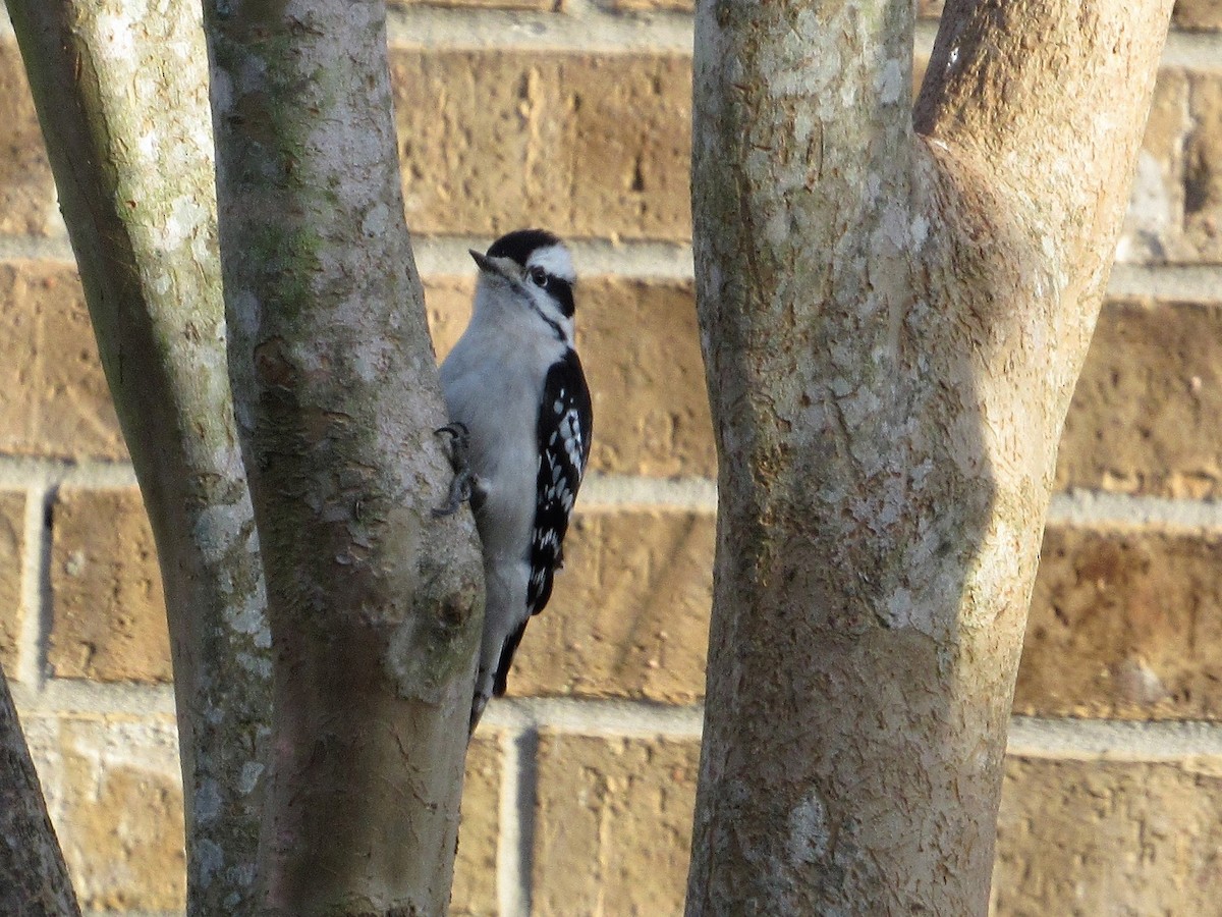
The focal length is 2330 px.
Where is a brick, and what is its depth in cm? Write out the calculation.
Location: (545, 142)
Edges: (398, 129), (689, 152)
Size in the image = √((689 - 398)² + (152 - 129)²) = 292 px
Physical size ≈ 8.8 cm
Distance = focal length · physical size / size in the image = 2330 · 8.8 / 292 = 70.2 cm
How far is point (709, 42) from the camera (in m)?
0.492
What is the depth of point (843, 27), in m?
0.487
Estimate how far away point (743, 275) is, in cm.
49.4
